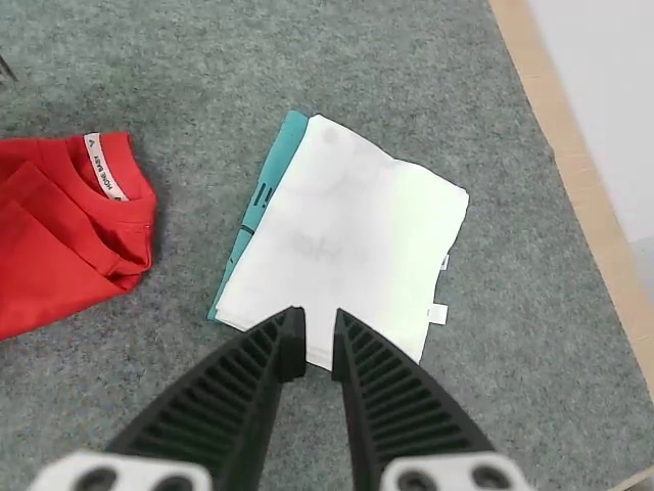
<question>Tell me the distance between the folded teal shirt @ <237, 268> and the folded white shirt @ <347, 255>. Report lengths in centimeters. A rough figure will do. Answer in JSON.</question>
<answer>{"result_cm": 8}</answer>
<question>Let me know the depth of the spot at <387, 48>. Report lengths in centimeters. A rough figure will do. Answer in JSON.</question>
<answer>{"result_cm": 44}</answer>
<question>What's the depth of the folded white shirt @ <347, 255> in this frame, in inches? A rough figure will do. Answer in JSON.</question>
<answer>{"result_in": 13}</answer>
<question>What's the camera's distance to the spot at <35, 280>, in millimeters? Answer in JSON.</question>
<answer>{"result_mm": 278}</answer>
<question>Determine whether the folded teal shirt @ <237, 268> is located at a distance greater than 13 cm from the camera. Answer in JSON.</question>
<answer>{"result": true}</answer>
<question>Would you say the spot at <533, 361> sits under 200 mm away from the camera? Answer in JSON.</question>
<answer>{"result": false}</answer>
